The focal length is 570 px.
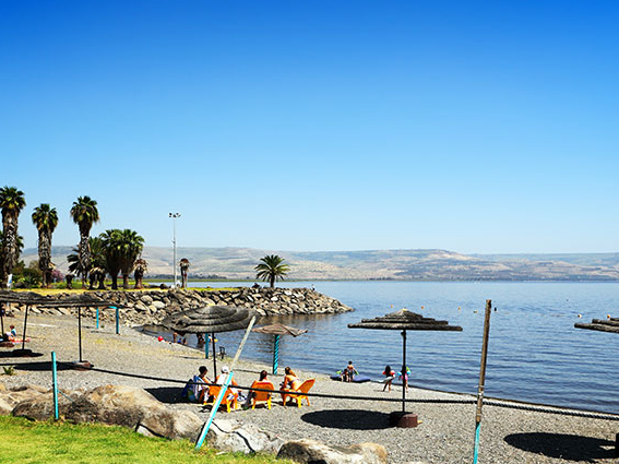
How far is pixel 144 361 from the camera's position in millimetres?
26956

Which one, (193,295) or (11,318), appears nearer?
(11,318)

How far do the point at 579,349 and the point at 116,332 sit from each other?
3734 centimetres

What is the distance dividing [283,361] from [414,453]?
27579 mm

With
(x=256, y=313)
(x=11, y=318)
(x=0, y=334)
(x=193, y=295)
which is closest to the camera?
(x=256, y=313)

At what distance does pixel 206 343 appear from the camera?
3463cm

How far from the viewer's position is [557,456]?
12.6 m

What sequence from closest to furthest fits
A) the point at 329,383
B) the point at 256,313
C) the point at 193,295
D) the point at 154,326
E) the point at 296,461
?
the point at 296,461
the point at 256,313
the point at 329,383
the point at 154,326
the point at 193,295

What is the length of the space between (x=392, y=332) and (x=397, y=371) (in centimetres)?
2513

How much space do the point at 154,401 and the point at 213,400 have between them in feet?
19.3

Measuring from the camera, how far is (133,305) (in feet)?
222

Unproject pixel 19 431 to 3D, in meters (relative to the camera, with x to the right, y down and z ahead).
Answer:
(-5.38, 3.70, 10.45)

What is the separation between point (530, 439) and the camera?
14.0 m

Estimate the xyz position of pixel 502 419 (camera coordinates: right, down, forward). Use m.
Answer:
(5.50, 5.35, 16.26)

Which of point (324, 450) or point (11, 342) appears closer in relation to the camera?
point (324, 450)

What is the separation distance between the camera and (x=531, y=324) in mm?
74232

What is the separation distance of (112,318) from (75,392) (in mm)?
49888

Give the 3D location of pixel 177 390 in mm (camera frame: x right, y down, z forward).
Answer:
(-4417, 5296, 18946)

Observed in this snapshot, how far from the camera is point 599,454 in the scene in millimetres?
12955

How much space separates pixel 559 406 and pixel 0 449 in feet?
77.2

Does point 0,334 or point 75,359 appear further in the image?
point 0,334

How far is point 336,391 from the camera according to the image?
2179cm

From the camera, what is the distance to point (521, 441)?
13.8 metres
